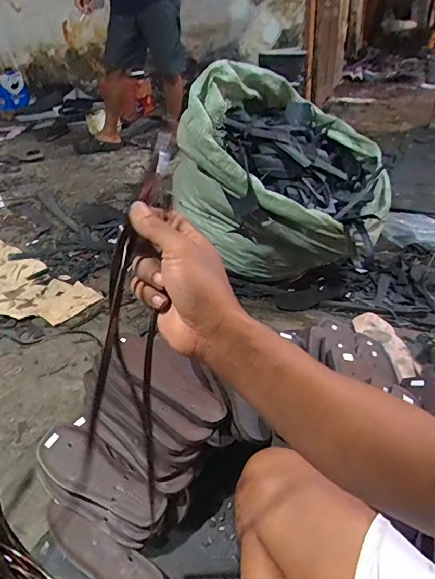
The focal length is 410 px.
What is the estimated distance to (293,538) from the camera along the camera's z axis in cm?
47.2

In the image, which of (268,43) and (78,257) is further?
(268,43)

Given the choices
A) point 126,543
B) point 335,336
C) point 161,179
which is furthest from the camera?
point 161,179

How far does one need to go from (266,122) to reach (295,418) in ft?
3.032

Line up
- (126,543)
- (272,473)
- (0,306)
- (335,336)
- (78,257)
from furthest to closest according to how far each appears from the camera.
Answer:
(78,257), (0,306), (335,336), (126,543), (272,473)

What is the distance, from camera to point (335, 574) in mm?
455

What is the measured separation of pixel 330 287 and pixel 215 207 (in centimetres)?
44.2

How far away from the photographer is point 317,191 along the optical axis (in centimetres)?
104.0

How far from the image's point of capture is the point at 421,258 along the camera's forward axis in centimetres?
134.8

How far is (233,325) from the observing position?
1.034 ft

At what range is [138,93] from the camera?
8.288 ft

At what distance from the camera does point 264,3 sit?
2048 millimetres

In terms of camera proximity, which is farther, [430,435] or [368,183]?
[368,183]

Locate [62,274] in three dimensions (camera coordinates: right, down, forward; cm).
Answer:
(-48.2, -4.8, 128.2)

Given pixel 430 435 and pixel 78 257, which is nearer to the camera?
pixel 430 435

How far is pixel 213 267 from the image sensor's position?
12.85 inches

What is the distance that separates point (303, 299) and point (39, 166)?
5.004ft

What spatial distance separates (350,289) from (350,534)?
0.871 m

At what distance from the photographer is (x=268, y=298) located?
3.839 ft

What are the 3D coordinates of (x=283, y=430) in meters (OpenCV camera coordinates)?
(0.055, 0.117, 0.343)

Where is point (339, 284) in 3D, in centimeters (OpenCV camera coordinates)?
(37.8, -1.5, 127.9)

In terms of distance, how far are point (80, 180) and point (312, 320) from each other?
132.5 cm

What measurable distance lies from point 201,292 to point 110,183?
1.583 meters
